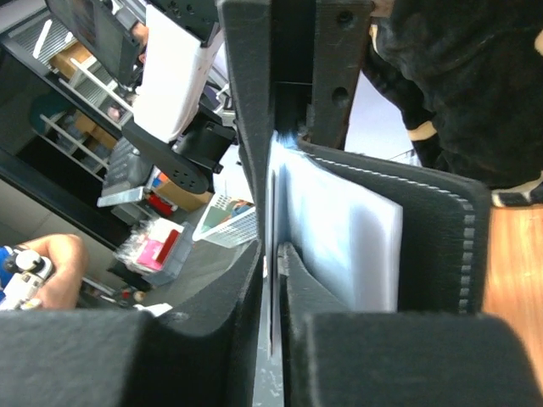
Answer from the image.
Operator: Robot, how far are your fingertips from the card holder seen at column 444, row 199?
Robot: 7.8cm
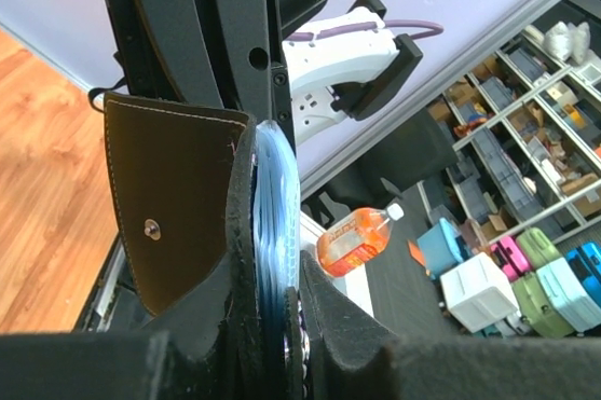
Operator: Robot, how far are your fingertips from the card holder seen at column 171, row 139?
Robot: 4.9cm
